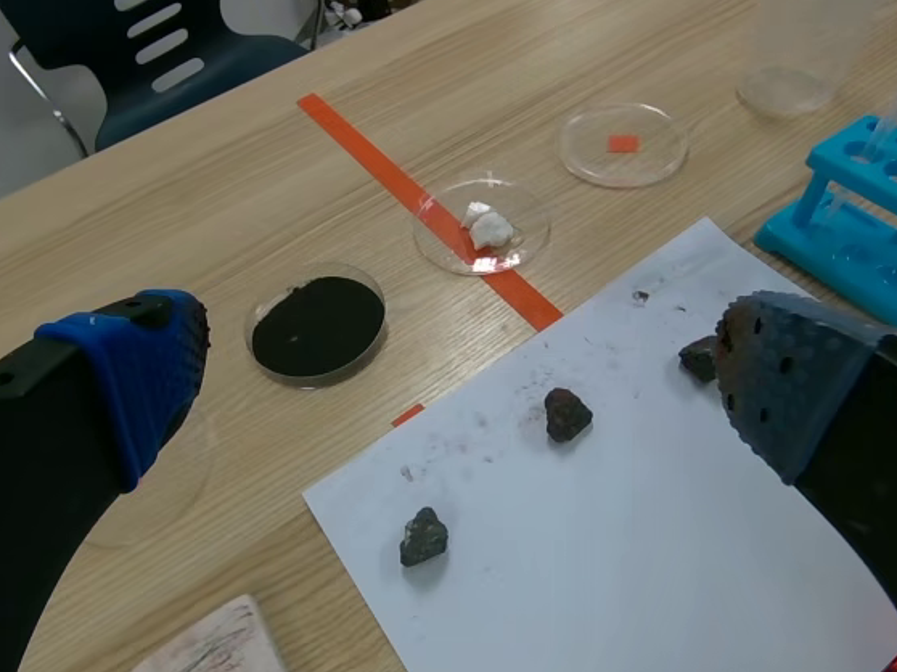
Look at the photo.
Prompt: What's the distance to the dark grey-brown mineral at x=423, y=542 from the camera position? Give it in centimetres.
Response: roughly 29.0 centimetres

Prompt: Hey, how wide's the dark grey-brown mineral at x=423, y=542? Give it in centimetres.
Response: roughly 2.1 centimetres

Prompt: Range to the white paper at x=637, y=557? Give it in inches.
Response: roughly 11.4 inches

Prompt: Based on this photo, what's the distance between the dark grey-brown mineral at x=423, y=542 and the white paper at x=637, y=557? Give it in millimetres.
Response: roughly 98 millimetres

